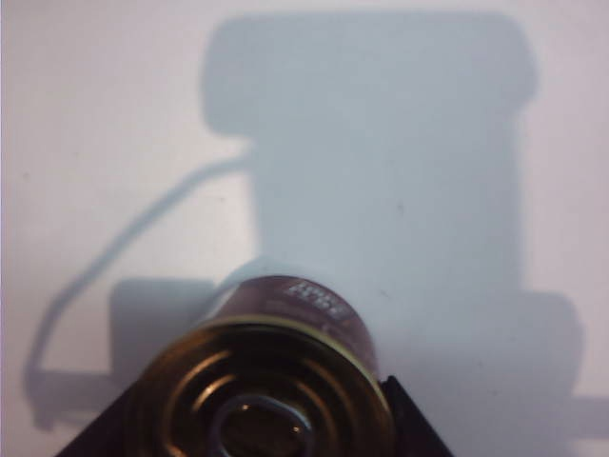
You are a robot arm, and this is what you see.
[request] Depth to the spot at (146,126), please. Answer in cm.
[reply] 11.6 centimetres
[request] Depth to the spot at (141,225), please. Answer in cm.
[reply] 12.0 centimetres
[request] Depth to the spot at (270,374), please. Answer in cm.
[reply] 8.5 centimetres
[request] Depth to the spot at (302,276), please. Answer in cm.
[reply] 11.9 centimetres
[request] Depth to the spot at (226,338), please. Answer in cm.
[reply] 8.4 centimetres
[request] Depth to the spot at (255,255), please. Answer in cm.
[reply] 11.9 centimetres
